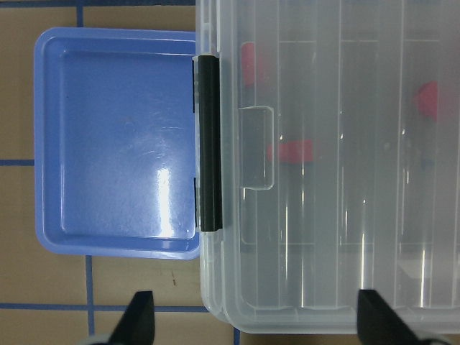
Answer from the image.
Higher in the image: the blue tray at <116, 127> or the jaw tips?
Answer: The blue tray at <116, 127> is higher in the image.
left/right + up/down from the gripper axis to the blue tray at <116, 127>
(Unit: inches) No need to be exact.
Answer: Aligning the claw with the blue tray at <116, 127> in the gripper's frame takes 7 inches to the left and 4 inches up.
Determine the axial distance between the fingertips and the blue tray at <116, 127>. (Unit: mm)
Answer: Around 359 millimeters forward.
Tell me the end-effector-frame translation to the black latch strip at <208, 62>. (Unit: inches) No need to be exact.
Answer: The gripper should go 1 inch to the left, 6 inches up and 7 inches forward.
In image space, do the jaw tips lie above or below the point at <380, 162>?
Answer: In the photo, the jaw tips are below the point at <380, 162>.
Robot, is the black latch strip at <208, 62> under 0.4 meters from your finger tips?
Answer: yes
